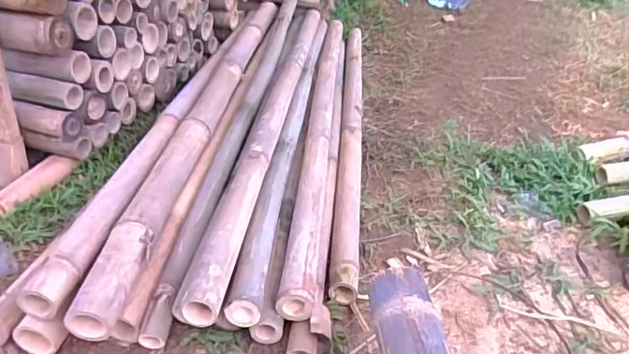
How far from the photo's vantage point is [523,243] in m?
1.305

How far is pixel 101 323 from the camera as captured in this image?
2.648 feet

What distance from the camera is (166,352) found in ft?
2.944

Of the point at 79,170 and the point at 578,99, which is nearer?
the point at 79,170

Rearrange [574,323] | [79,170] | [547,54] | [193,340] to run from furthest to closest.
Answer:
[547,54] > [79,170] > [574,323] > [193,340]

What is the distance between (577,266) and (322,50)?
4.118 ft

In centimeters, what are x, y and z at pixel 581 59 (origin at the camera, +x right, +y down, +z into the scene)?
(130.9, -57.5, 254.7)

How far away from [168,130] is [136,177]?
0.214 meters

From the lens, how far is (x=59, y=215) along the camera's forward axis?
1.191 metres

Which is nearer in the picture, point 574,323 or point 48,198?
point 574,323

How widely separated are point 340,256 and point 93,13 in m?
0.837

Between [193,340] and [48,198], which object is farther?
[48,198]

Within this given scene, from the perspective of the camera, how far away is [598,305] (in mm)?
1116

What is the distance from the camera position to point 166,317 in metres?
0.882

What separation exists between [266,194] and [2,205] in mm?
587

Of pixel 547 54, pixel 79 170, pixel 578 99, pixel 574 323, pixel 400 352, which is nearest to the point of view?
pixel 400 352

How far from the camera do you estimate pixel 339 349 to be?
3.050 feet

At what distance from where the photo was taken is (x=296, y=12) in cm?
224.6

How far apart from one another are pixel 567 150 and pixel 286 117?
34.28 inches

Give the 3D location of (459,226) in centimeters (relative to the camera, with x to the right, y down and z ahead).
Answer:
(36.4, 12.4, 130.9)

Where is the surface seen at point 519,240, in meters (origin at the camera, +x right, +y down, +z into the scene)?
(0.517, 0.160, 1.314)

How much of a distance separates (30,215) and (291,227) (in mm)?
585

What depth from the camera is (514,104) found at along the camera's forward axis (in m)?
2.016
